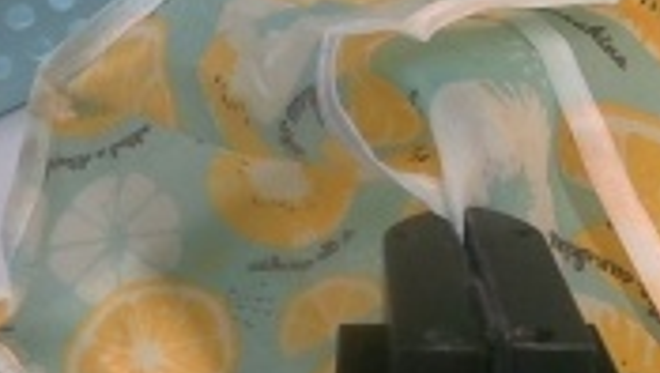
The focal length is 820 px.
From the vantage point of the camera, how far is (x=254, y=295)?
22.7 centimetres

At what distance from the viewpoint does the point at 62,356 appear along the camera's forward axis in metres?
0.240

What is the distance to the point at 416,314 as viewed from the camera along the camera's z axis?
0.283 ft

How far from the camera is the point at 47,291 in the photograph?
0.789 feet

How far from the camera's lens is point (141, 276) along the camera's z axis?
0.237m

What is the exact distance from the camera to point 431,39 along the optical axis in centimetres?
16.6

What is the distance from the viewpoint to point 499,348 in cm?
7.9

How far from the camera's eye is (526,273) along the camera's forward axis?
9.3 centimetres

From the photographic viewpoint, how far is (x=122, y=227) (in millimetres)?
232

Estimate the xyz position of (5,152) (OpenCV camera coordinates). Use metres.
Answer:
(-0.115, -0.012, 0.301)
